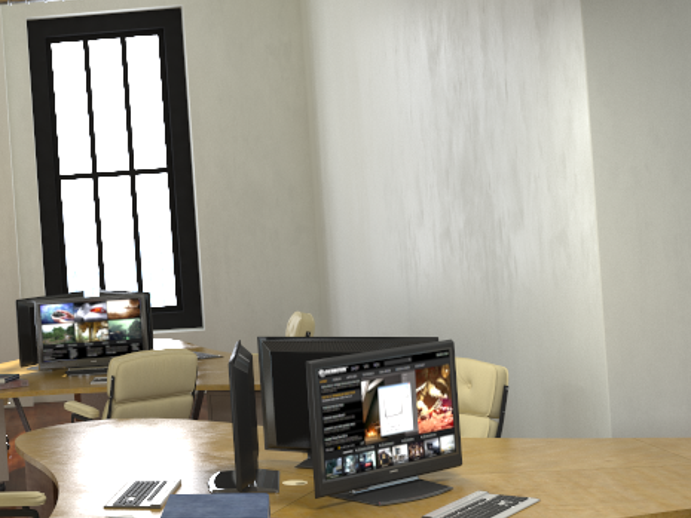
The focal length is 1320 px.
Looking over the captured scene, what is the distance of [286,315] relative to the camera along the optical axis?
45.2ft

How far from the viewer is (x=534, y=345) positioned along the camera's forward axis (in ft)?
26.3

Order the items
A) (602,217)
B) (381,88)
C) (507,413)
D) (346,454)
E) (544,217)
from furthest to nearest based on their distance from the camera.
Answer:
(381,88) → (507,413) → (544,217) → (602,217) → (346,454)

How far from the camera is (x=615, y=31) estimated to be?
705 centimetres

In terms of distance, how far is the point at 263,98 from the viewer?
44.9ft

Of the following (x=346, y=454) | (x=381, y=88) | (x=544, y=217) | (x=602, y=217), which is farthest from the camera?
(x=381, y=88)

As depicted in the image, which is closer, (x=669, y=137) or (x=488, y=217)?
(x=669, y=137)

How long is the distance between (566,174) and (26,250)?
7.22 metres

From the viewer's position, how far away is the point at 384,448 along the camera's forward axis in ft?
17.5

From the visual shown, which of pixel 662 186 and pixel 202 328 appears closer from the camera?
pixel 662 186

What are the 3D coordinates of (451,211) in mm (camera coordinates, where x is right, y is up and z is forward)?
(657, 317, 9331)

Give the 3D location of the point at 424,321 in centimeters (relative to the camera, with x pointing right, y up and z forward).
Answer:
(53, -45, 1017)

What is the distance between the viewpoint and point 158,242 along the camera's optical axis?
21.5 m

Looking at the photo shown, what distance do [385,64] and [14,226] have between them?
4.34 m

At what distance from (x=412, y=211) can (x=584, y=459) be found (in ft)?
14.5

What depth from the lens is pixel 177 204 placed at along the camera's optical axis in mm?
13716

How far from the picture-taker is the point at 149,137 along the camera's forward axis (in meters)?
21.4

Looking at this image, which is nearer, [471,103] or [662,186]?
[662,186]

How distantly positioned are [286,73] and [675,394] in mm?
7320

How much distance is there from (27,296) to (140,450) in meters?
7.22

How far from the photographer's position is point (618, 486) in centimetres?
550

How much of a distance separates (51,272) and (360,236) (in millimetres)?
3430

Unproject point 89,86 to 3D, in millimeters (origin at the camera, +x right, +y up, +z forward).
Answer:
(-2559, 1793, 13607)
